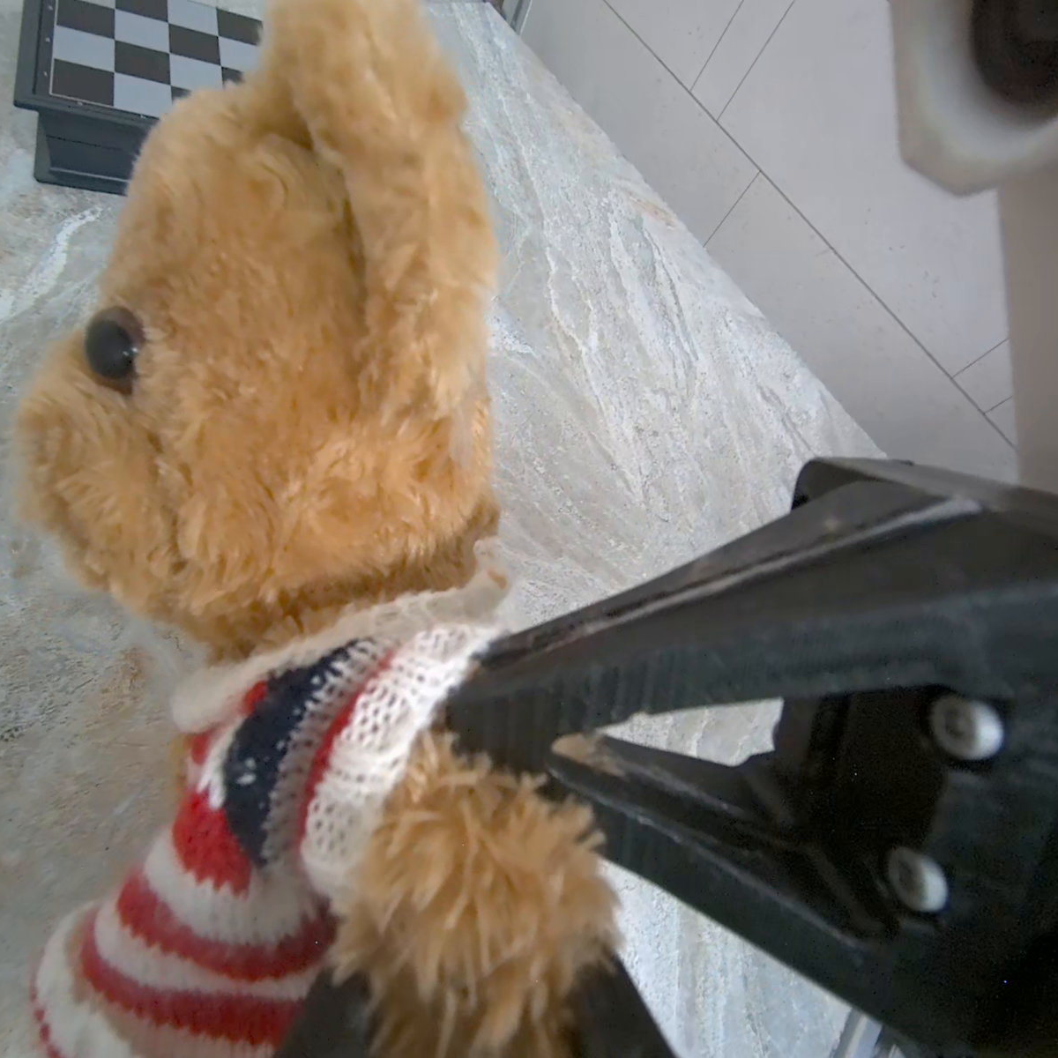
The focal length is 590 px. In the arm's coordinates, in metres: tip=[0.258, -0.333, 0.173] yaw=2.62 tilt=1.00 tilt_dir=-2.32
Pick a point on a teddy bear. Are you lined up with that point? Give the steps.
Teddy bear: at (253, 428)
Spot straight below the gripper: (463, 906)
Offset right in the picture ≈ -0.044 m
Offset up in the picture ≈ 0.074 m
Picture right, in the arm's axes = (cos(yaw), sin(yaw)) = (cos(2.62), sin(2.62)) = (-0.867, 0.498)
Picture up, in the arm's axes = (-sin(yaw), cos(yaw)) = (-0.498, -0.867)
Move = offset right × picture right + offset up × picture up = -0.044 × (-0.867, 0.498) + 0.074 × (-0.498, -0.867) = (0.001, -0.086) m
New position = tip + move = (0.258, -0.333) + (0.001, -0.086) = (0.259, -0.419) m
Distance to move = √(0.001² + (-0.086)²) = 0.086 m
Lined up (within 0.02 m)? 0.086 ≥ 0.02, so no
